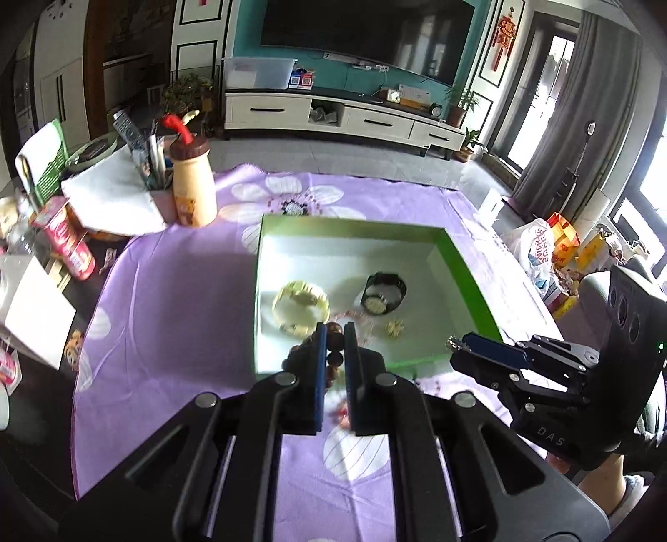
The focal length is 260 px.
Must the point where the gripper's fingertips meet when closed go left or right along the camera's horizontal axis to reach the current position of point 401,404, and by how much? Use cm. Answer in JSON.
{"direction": "right", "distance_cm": 2.1}

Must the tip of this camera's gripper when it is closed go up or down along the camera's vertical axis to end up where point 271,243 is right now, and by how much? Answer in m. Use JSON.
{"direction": "up", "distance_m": 0.064}

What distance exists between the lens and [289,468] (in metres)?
0.188

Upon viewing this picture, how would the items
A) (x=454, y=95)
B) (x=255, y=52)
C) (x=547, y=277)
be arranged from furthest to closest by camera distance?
(x=454, y=95) → (x=255, y=52) → (x=547, y=277)

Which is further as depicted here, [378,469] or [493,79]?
[493,79]

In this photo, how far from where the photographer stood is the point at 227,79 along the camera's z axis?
124.5 cm

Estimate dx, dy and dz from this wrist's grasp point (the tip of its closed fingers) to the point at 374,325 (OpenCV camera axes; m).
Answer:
(0.053, 0.044, 0.188)

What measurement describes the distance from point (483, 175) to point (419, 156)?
807 mm

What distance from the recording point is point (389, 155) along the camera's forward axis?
6.214 ft

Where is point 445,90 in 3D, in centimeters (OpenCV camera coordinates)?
(103.1, -160.6, 179.6)

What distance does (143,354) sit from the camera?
0.224 meters

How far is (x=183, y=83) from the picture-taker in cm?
121.1

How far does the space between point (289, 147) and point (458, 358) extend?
177.4 centimetres

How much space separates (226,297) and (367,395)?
0.273 meters

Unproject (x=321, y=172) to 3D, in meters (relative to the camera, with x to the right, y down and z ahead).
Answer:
(-0.075, -0.556, 1.481)

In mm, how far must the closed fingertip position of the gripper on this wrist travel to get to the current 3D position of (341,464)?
179

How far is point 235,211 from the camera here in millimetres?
420

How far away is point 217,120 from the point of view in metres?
1.507

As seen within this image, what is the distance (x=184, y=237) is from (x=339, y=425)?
346 millimetres

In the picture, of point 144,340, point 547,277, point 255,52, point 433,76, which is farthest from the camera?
point 433,76

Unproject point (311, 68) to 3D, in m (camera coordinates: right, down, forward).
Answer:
(-0.170, -1.516, 1.551)

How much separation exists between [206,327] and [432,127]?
7.242ft

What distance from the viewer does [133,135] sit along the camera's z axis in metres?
0.336

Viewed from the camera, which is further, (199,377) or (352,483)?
(199,377)

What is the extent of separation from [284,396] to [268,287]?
26.3cm

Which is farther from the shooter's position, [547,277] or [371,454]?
[547,277]

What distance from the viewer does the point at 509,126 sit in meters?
2.129
